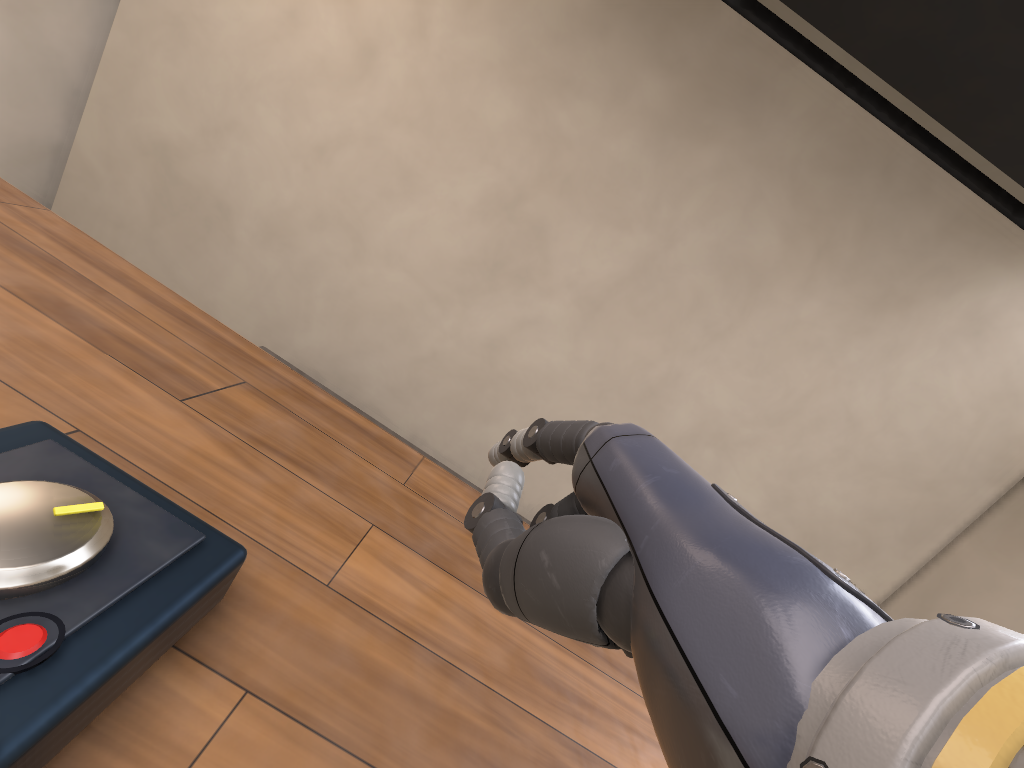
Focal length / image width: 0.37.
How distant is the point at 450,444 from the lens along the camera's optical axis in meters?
1.82

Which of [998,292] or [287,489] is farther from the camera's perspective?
[998,292]

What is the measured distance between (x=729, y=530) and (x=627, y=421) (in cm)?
171.7

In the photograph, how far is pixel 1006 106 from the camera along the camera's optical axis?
1.14 meters

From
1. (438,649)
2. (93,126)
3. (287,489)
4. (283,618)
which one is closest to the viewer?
(283,618)

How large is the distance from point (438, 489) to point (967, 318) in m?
2.11

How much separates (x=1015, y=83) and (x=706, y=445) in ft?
4.42

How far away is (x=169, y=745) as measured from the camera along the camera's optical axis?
0.675 ft

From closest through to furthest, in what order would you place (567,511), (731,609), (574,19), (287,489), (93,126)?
(731,609) → (567,511) → (287,489) → (574,19) → (93,126)

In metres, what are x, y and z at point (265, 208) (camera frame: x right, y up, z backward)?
(-1.018, 0.725, -1.669)

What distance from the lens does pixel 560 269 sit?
5.318 feet

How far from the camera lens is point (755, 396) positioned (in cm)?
166.3

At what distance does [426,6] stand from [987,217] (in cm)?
216.4

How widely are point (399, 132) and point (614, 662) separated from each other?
1.78 m

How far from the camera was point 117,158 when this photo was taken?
66.01 inches

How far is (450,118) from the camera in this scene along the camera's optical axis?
5.041 feet

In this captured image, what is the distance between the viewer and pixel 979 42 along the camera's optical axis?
104.7cm

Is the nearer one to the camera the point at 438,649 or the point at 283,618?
the point at 283,618

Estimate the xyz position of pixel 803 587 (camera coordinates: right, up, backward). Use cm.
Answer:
(4.8, -3.3, -6.6)

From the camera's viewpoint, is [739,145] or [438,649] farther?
[739,145]

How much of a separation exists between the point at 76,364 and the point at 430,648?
16.08 inches

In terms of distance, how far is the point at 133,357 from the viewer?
1.373 feet

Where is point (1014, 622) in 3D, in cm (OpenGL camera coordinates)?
(177.6, -84.3, -142.8)
